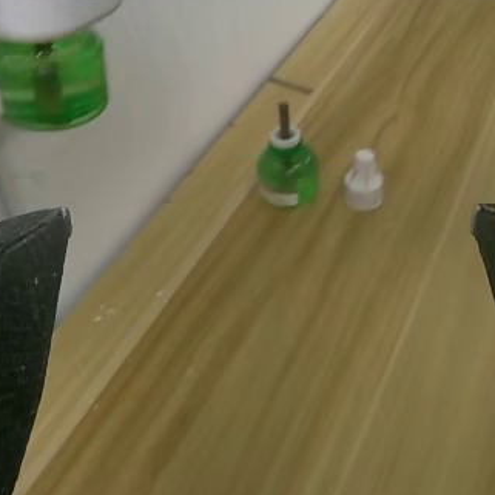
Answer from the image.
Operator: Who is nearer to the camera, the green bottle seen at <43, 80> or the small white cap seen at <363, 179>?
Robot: the green bottle
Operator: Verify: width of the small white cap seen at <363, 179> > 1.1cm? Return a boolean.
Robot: true
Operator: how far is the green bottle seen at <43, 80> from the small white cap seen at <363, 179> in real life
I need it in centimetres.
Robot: 26.3cm
